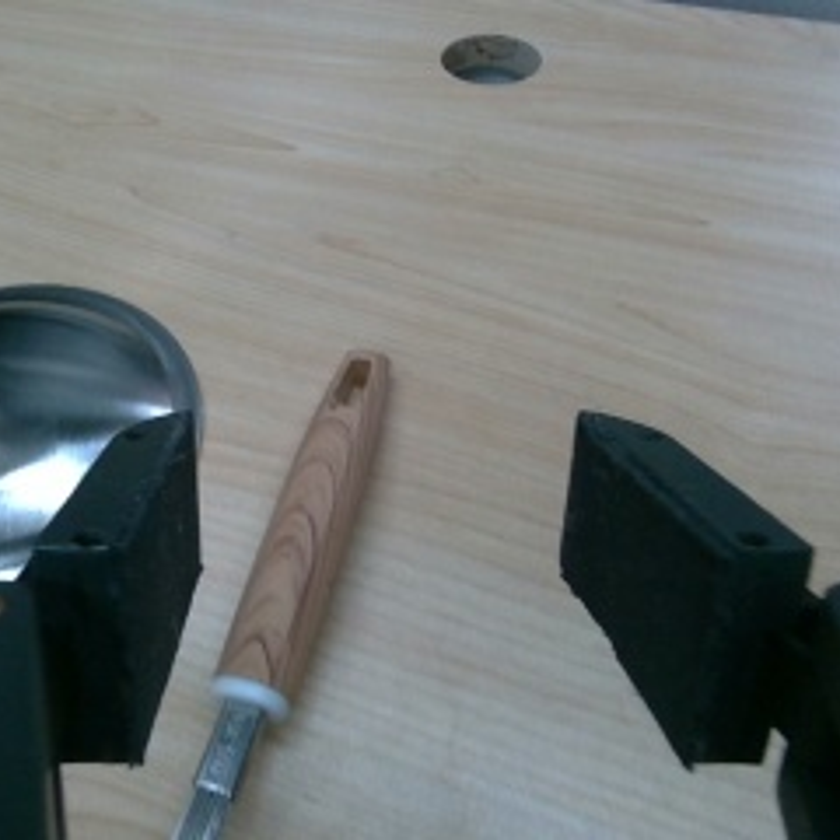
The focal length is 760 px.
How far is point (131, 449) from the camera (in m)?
0.092
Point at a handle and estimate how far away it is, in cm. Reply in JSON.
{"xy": [302, 547], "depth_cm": 20.0}
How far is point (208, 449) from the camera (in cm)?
24.4
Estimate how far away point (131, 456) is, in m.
0.091
